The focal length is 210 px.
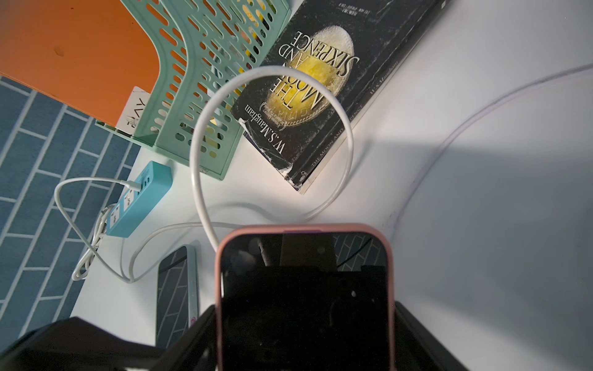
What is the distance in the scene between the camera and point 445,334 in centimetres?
12.7

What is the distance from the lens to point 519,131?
13.7cm

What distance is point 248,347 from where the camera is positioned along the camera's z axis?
7.7 centimetres

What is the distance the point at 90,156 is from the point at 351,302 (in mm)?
643

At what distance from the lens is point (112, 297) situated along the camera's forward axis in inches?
14.86

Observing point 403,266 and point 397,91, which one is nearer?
point 403,266

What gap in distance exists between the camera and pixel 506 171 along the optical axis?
0.134 m

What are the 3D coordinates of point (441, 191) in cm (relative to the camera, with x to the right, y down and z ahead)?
(10.3, 0.0, 15.1)

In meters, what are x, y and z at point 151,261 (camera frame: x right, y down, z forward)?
(-0.241, 0.105, 0.339)

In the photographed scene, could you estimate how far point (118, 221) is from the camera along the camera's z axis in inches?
14.52

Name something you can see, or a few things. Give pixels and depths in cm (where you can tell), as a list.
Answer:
- thick white charging cable (199,134)
- salmon-pink rubber case (391,291): 7.6 cm

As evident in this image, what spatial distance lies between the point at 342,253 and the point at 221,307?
1.92 inches

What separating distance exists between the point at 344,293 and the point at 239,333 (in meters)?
0.041

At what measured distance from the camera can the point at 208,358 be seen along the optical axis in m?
0.080

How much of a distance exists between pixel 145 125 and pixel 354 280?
1.052 feet

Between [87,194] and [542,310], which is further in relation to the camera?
[87,194]

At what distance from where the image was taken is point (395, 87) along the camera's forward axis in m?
0.192

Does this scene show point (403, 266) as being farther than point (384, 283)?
Yes
